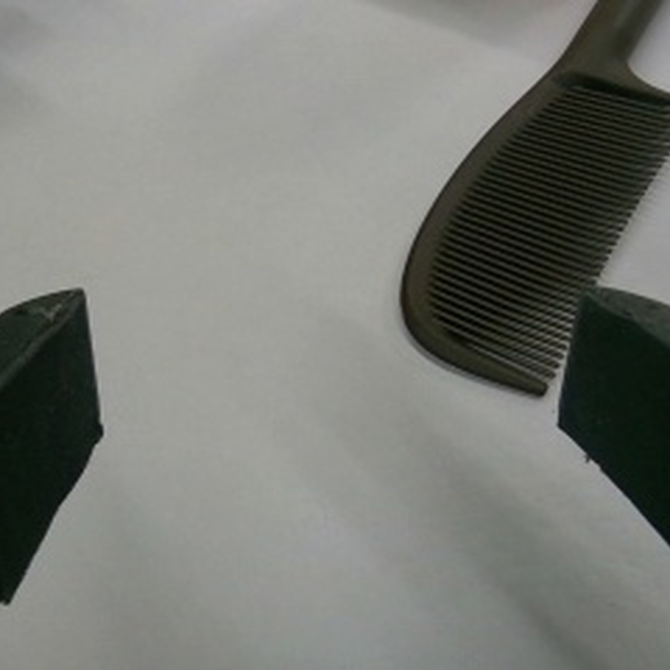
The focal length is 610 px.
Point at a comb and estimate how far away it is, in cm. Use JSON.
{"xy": [537, 202], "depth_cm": 17.4}
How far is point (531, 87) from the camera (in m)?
0.195
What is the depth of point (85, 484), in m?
0.175
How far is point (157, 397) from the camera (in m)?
0.184
